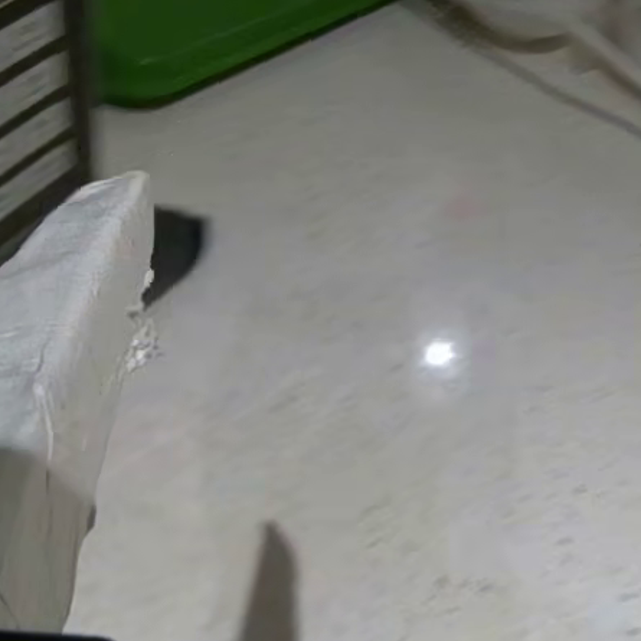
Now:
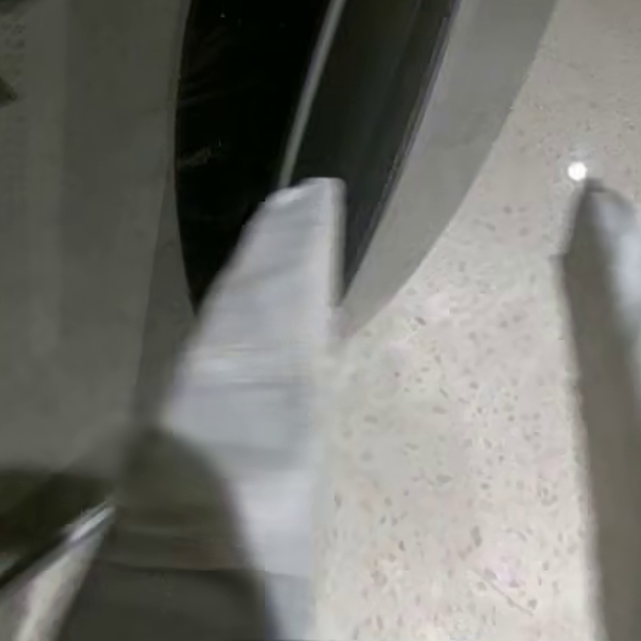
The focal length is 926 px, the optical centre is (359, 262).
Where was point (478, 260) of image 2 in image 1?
[258, 349]
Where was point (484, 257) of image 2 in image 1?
[264, 345]
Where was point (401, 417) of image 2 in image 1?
[162, 507]
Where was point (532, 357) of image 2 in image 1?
[298, 439]
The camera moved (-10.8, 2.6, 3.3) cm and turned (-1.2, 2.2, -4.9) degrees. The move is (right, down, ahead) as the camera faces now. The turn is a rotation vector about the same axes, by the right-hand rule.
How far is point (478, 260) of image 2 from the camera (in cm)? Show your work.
In image 1: (258, 349)
Lens distortion: small
Without the rotation = (258, 349) rotated by (1.2, -2.2, 4.9) degrees = (216, 319)
Parallax in x = 216 - 478 = -262 px
Pixels from centre = 216 - 359 = -143 px
Depth = (focal length * move right - pixels from centre * move ahead) / parallax = (926 * (-10.8) - (-143) * 3.3) / (-262) = (-10000.8 - (-471.9)) / (-262) = -9528.9 / (-262) = 36.4 cm
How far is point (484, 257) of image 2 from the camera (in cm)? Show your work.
In image 1: (264, 345)
Lens distortion: small
Without the rotation = (264, 345) rotated by (1.2, -2.2, 4.9) degrees = (222, 316)
Parallax in x = 222 - 484 = -262 px
Pixels from centre = 222 - 359 = -137 px
Depth = (focal length * move right - pixels from centre * move ahead) / parallax = (926 * (-10.8) - (-137) * 3.3) / (-262) = (-10000.8 - (-452.1)) / (-262) = -9548.7 / (-262) = 36.4 cm
